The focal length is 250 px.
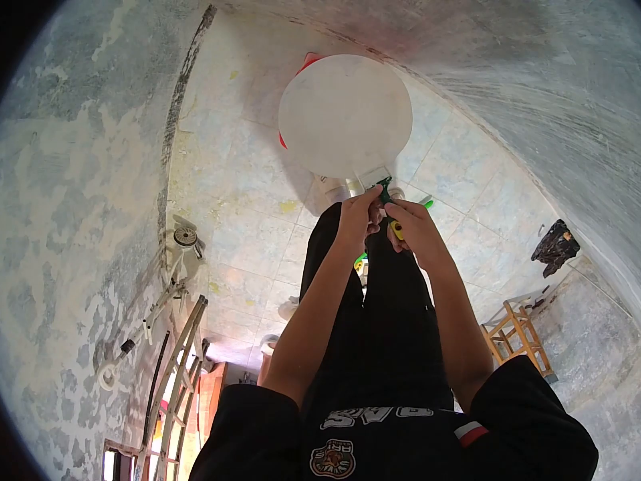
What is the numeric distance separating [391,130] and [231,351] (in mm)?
2027

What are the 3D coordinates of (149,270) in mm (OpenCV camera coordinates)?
(-898, 143, 1055)

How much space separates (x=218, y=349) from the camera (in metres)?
1.827

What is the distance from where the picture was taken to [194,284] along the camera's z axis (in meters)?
1.180

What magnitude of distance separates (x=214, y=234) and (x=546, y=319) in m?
2.805

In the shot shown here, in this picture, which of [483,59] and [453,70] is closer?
[483,59]

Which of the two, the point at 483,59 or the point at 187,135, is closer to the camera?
the point at 483,59

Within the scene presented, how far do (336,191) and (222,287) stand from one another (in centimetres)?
92.2

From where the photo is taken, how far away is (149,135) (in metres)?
0.683

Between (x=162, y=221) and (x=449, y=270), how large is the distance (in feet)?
4.131

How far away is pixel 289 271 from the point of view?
4.360 feet

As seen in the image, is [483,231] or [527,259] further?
[527,259]

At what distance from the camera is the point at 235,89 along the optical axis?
785 millimetres

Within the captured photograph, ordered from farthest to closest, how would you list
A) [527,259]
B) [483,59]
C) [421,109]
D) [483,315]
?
[483,315] > [527,259] > [421,109] > [483,59]

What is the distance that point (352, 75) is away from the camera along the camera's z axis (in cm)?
40.1

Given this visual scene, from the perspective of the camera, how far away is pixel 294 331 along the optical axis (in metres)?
0.369

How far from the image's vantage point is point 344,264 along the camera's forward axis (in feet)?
1.360

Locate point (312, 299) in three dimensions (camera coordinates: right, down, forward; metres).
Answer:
(-0.014, 0.095, 0.393)

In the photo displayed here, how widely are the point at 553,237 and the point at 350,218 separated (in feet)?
5.686

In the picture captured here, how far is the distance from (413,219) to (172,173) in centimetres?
108.5

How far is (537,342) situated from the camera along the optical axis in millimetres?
1248

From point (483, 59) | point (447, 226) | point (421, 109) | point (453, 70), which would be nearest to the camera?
point (483, 59)

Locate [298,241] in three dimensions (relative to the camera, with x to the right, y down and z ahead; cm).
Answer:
(-10.7, 0.3, 120.1)
